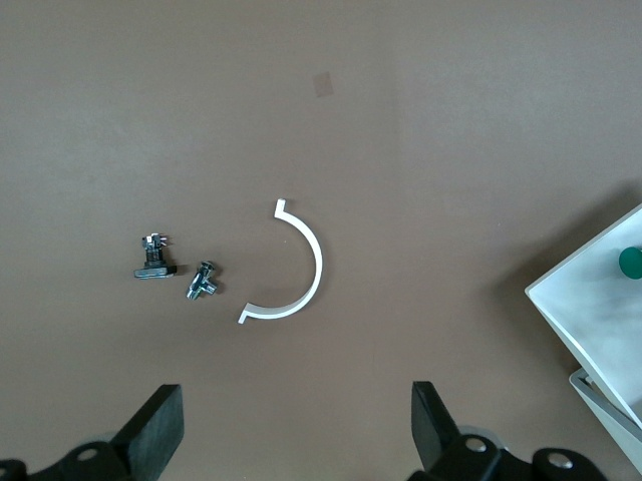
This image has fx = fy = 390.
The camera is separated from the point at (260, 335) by 23.7 in.
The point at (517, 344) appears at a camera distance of 23.0 in.
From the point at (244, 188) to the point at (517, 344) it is 18.4 in.
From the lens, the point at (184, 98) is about 21.2 in away.
